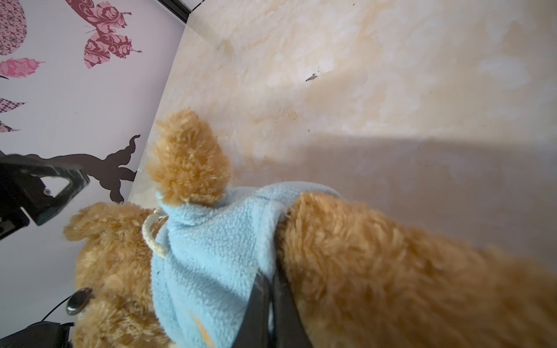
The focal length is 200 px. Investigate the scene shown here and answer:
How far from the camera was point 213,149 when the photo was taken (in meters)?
0.121

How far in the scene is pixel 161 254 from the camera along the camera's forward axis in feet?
0.410

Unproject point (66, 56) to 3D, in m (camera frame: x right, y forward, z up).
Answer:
(-0.510, 0.487, 0.253)

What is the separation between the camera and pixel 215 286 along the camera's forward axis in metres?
0.096

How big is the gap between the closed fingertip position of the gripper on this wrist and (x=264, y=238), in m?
0.021

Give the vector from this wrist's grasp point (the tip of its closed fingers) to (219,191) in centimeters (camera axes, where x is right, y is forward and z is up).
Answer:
(-3.1, 2.7, 3.5)

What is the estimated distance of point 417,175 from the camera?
13.2 cm

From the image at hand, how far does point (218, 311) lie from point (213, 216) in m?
0.043

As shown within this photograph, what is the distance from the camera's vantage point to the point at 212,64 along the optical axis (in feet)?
1.302

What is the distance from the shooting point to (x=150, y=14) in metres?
0.595

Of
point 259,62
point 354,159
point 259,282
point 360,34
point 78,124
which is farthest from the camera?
point 78,124

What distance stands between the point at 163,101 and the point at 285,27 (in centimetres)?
43.7

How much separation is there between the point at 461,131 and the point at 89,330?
1.011ft

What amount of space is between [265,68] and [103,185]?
0.590 metres

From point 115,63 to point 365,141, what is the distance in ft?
2.283

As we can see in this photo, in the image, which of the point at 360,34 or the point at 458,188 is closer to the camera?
the point at 458,188

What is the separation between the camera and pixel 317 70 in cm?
21.1

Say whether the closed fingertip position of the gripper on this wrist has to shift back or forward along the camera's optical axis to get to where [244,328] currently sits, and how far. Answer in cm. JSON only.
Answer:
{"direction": "back", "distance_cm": 3.3}

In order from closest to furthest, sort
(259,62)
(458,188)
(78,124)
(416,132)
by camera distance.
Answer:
(458,188) → (416,132) → (259,62) → (78,124)

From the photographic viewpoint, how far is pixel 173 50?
0.648m

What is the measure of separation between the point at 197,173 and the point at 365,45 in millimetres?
182

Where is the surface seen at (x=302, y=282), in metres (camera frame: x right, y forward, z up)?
(0.013, 0.080, -0.045)

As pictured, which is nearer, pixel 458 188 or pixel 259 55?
pixel 458 188

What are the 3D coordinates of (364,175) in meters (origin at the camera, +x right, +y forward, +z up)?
(0.074, 0.153, -0.008)

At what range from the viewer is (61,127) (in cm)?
49.7

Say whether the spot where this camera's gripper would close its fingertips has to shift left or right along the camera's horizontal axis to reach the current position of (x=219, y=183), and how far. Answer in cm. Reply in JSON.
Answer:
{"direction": "left", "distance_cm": 3.0}

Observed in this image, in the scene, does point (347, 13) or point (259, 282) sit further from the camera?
point (347, 13)
